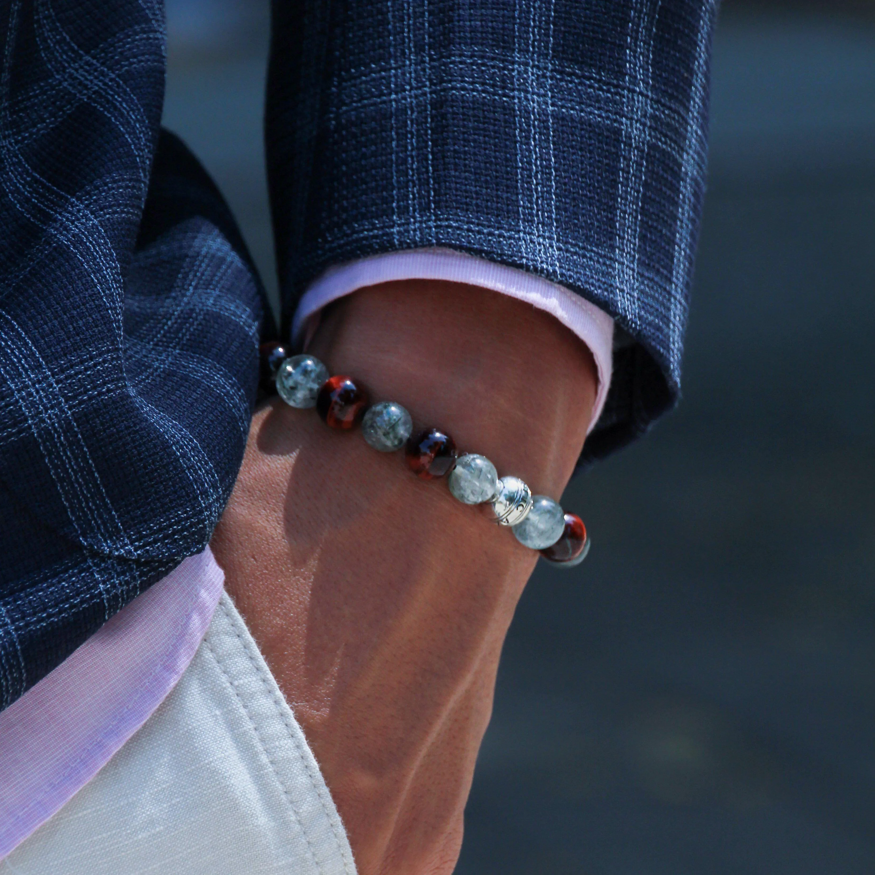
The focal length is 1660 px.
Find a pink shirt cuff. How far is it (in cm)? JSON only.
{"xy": [468, 275], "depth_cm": 31.4}
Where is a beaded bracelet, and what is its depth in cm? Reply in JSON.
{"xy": [426, 452], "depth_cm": 31.3}
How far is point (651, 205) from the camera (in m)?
0.33
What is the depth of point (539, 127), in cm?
31.9
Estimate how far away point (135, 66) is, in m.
0.30
